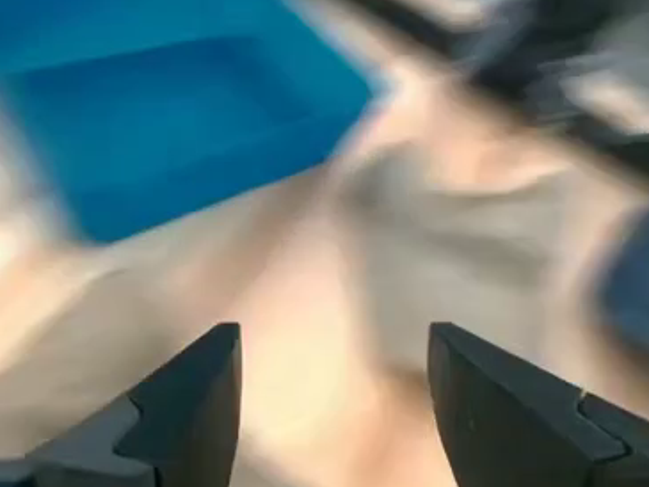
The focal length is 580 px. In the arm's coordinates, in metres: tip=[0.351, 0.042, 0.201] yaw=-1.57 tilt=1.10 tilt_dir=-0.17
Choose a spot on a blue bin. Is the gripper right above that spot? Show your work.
Blue bin: at (157, 87)
Going straight down, the gripper lands: below the picture
Offset right in the picture ≈ -0.058 m
Offset up in the picture ≈ 0.341 m
Picture right, in the arm's axes = (cos(yaw), sin(yaw)) = (cos(-1.57), sin(-1.57)) = (0.001, -1.000)
Picture up, in the arm's axes = (-sin(yaw), cos(yaw)) = (1.000, 0.001)
Move = offset right × picture right + offset up × picture up = -0.058 × (0.001, -1.000) + 0.341 × (1.000, 0.001) = (0.341, 0.058) m
Goal = tip + move = (0.351, 0.042) + (0.341, 0.058) = (0.692, 0.100) m
Distance to move = √(0.341² + 0.058²) = 0.346 m
Lined up (within 0.02 m)? 0.346 ≥ 0.02, so no
